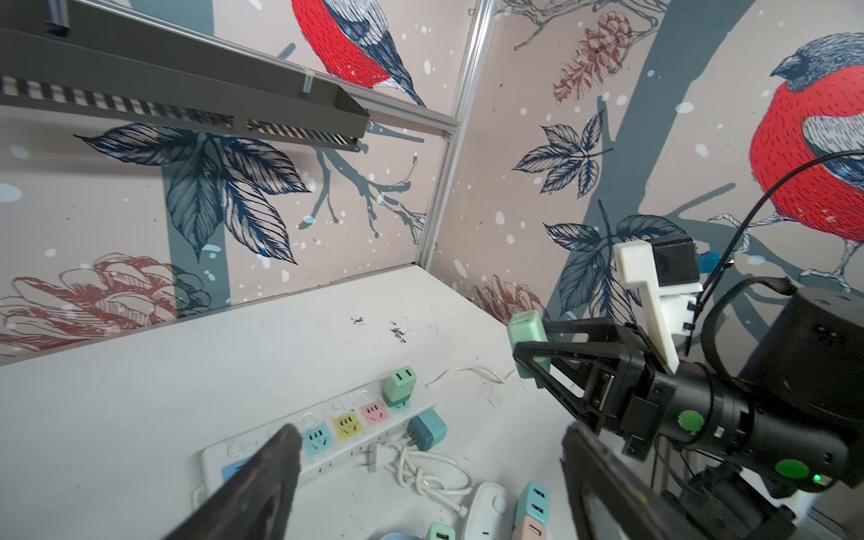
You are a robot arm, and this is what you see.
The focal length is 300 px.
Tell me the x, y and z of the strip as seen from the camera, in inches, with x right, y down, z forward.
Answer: (-5.3, 8.3, 15.6)
